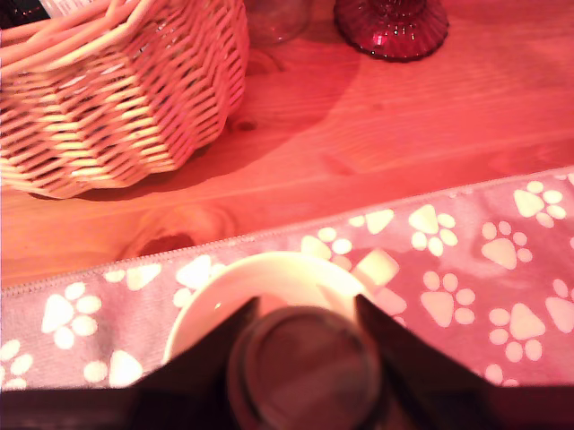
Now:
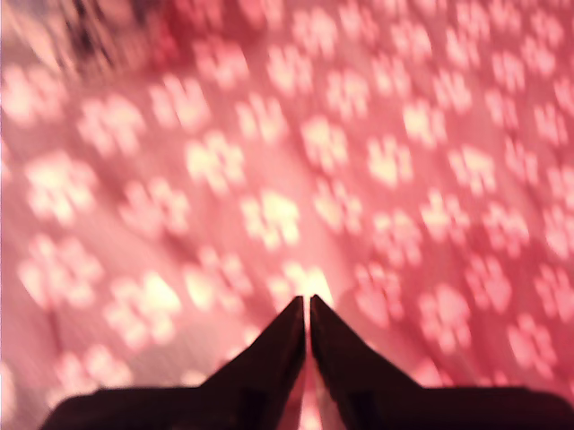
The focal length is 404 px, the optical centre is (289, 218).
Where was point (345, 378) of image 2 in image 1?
on the gripper
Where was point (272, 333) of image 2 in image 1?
on the gripper
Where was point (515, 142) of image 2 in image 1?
out of view
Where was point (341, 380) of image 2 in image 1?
on the gripper
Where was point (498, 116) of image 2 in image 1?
out of view
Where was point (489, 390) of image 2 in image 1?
on the gripper
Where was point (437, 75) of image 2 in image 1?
out of view
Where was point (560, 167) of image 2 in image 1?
out of view
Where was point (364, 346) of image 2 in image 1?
on the gripper
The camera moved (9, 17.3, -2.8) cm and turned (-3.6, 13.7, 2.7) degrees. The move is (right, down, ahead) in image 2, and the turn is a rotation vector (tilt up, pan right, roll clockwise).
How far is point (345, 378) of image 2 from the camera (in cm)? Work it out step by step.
In image 1: it moves with the camera, so can't triangulate
Estimated depth ≈ 7.9 cm
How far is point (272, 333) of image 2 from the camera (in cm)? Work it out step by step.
In image 1: it moves with the camera, so can't triangulate
Estimated depth ≈ 10.0 cm
